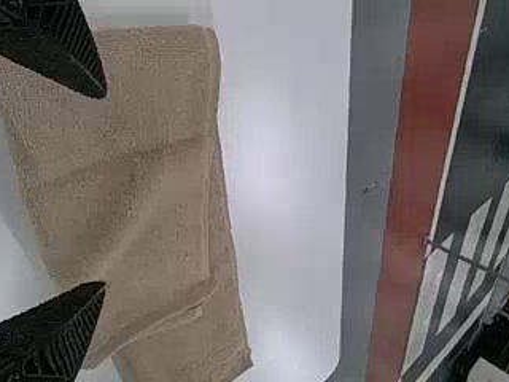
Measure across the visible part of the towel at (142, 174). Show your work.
Real size ≈ 16.6 cm
Edges: (28, 210), (217, 151)
Apparent size = √((217 - 28)² + (210 - 151)²) = 198 px
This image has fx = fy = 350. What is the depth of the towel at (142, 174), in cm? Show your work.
Distance from the camera = focal length × real size / apparent size = 350 × 16.6 / 198 = 29.3 cm
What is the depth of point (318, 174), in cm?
48.6
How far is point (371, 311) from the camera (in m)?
2.92
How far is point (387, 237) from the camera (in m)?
2.62
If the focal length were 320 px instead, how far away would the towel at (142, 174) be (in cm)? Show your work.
Distance from the camera = focal length × real size / apparent size = 320 × 16.6 / 198 = 26.8 cm
